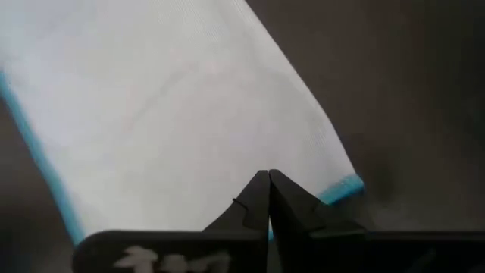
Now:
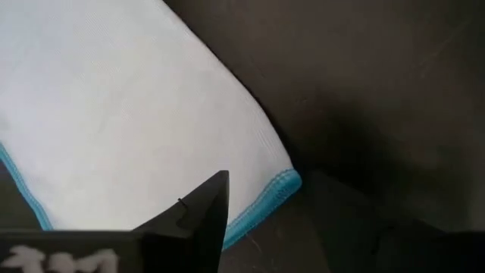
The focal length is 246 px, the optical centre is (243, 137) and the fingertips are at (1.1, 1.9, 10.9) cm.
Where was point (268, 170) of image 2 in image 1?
[328, 175]
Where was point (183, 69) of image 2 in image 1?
[253, 68]
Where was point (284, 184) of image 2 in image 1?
[349, 189]
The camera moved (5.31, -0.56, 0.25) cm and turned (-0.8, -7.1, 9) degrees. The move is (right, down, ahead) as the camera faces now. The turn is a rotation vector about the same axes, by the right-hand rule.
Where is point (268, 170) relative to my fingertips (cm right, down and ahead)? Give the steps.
Match in image 1: (328, 175)
Lens distortion: small
Corrected for the turn = (328, 175) rotated by (0.8, 7.1, -9) degrees = (369, 157)
Shift in x = 369 − 268 = 101 px
Pixels from centre = 369 − 243 = 126 px
Depth = (focal length × move right − pixels from centre × move ahead) ÷ shift = (246 × 5.31 − 126 × 0.25) ÷ 101 = (1306.26 − 31.5) ÷ 101 = 1274.76 ÷ 101 = 12.6 cm
Right of the camera = (x − centre x) × depth ÷ focal length = (268 − 243) × 12.6 ÷ 246 = 1.3 cm
Down from the camera = (y − centre y) × depth ÷ focal length = (170 − 137) × 12.6 ÷ 246 = 1.7 cm
Offset = (right, down, depth) − fingertips = (1.3, 1.7, 12.6) − (1.1, 1.9, 10.9) = (0.2, -0.2, 1.7) cm
Between the fingers? no
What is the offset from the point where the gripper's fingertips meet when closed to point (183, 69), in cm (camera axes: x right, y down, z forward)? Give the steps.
Match in image 1: (253, 68)
Lens distortion: small
Corrected for the turn = (253, 68) rotated by (0.8, 7.1, -9) degrees = (272, 60)
Shift in x = 272 − 183 = 89 px
Pixels from centre = 272 − 243 = 29 px
Depth = (focal length × move right − pixels from centre × move ahead) ÷ shift = (246 × 5.31 − 29 × 0.25) ÷ 89 = (1306.26 − 7.25) ÷ 89 = 1299.01 ÷ 89 = 14.6 cm
Right of the camera = (x − centre x) × depth ÷ focal length = (183 − 243) × 14.6 ÷ 246 = -3.6 cm
Down from the camera = (y − centre y) × depth ÷ focal length = (69 − 137) × 14.6 ÷ 246 = -4.0 cm
Offset = (right, down, depth) − fingertips = (-3.6, -4.0, 14.6) − (1.1, 1.9, 10.9) = (-4.7, -5.9, 3.7) cm
Between the fingers? no
